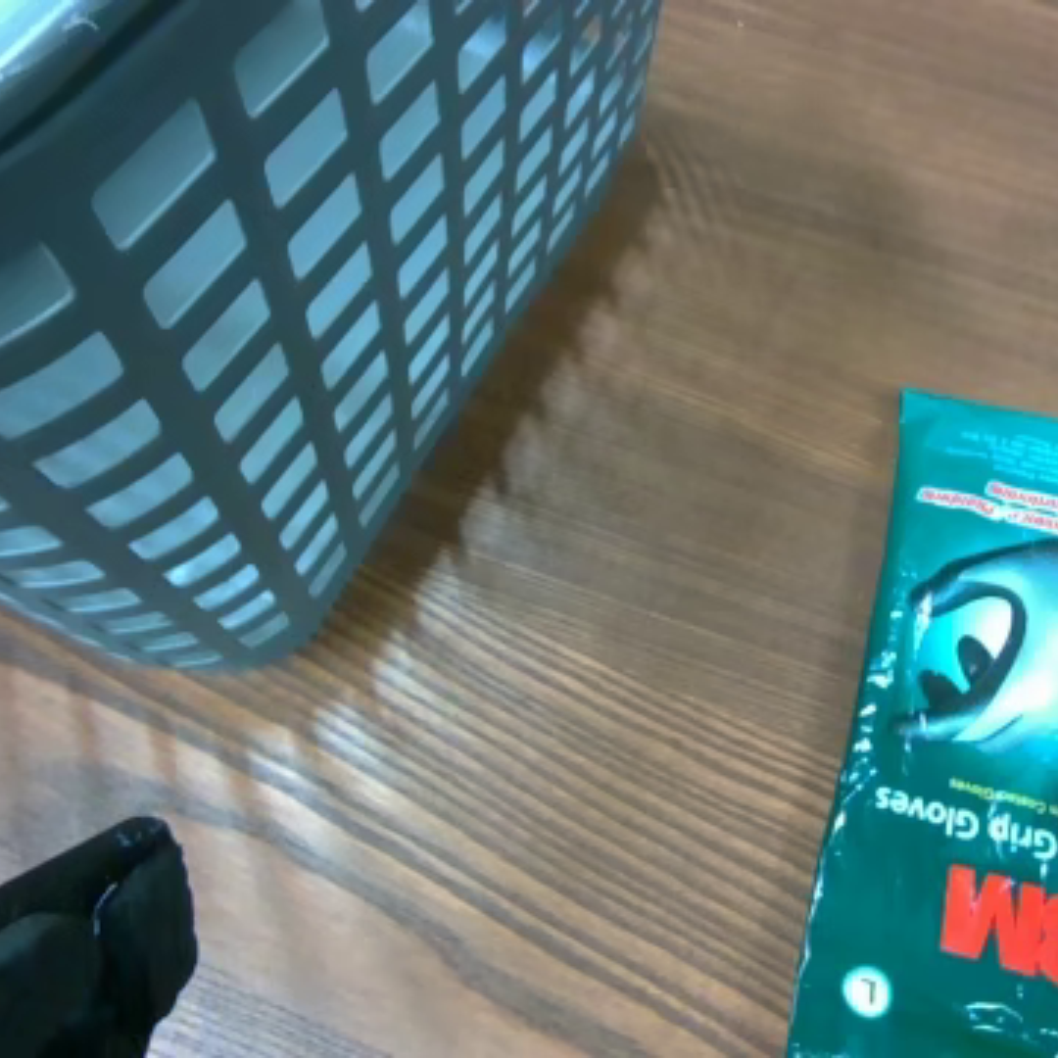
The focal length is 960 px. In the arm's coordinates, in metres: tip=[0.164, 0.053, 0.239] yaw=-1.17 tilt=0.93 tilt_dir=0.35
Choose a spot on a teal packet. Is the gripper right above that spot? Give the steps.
Teal packet: at (1021, 733)
Going straight down, the gripper lands at: (596, 976)
Offset right in the picture: about 0.156 m
Offset up in the picture: about 0.083 m
Picture right, in the arm's axes = (cos(yaw), sin(yaw)) = (cos(-1.17), sin(-1.17)) = (0.390, -0.921)
Picture up, in the arm's axes = (-sin(yaw), cos(yaw)) = (0.921, 0.390)
Move = offset right * picture right + offset up * picture up = 0.156 * (0.390, -0.921) + 0.083 * (0.921, 0.390) = (0.137, -0.111) m
Target = tip + move = (0.164, 0.053) + (0.137, -0.111) = (0.301, -0.058) m
Length of the move = sqrt(0.137^2 + (-0.111)^2) = 0.176 m
Lined up (within 0.02 m)? 0.176 >= 0.02, so no
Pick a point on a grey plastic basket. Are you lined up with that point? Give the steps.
Grey plastic basket: at (107, 333)
Going straight down, the gripper lands at: (596, 976)
Offset right in the picture: about -0.093 m
Offset up in the picture: about 0.094 m
Picture right, in the arm's axes = (cos(yaw), sin(yaw)) = (cos(-1.17), sin(-1.17)) = (0.390, -0.921)
Picture up, in the arm's axes = (-sin(yaw), cos(yaw)) = (0.921, 0.390)
Move = offset right * picture right + offset up * picture up = -0.093 * (0.390, -0.921) + 0.094 * (0.921, 0.390) = (0.050, 0.122) m
Target = tip + move = (0.164, 0.053) + (0.050, 0.122) = (0.214, 0.175) m
Length of the move = sqrt(0.050^2 + 0.122^2) = 0.132 m
Lined up (within 0.02 m)? 0.132 >= 0.02, so no
